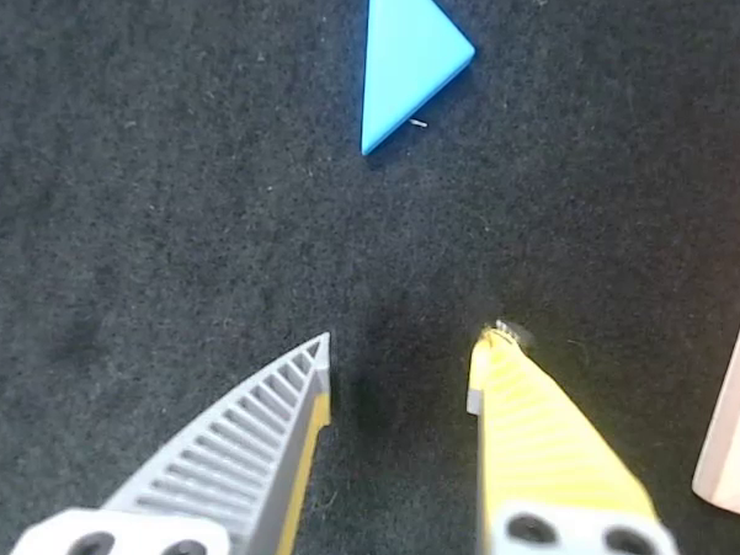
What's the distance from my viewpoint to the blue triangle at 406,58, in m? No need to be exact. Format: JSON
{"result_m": 0.13}
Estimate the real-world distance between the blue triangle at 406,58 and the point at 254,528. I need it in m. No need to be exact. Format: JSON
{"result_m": 0.10}
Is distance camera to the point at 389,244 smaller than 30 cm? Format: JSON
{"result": true}
